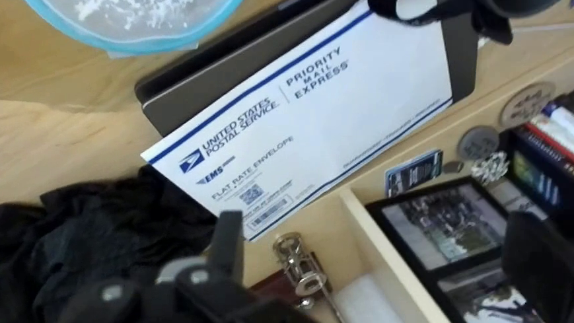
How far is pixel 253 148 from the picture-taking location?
505mm

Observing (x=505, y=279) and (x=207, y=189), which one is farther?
(x=505, y=279)

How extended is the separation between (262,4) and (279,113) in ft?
0.343

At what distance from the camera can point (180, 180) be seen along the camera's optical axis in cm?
48.5

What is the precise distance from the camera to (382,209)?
69.9 cm

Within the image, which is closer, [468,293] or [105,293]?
[105,293]

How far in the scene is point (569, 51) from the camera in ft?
2.242

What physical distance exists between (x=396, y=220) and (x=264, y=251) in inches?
7.54

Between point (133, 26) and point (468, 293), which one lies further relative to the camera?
point (468, 293)

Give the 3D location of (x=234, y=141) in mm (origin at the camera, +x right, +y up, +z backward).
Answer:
(-52, 20, -484)

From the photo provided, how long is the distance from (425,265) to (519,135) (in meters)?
0.251

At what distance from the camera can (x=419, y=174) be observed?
27.59 inches

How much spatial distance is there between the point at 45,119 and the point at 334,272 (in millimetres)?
518

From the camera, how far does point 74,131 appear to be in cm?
44.6

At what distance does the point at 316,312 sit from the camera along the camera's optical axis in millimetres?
784

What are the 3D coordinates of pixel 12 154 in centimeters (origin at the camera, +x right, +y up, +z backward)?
(-24.6, 0.6, -43.4)

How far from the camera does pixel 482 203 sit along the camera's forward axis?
2.363 ft

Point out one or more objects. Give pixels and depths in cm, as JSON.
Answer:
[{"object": "white mail envelope", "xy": [318, 112], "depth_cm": 51.0}, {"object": "black cloth", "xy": [88, 238], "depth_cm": 44.5}]
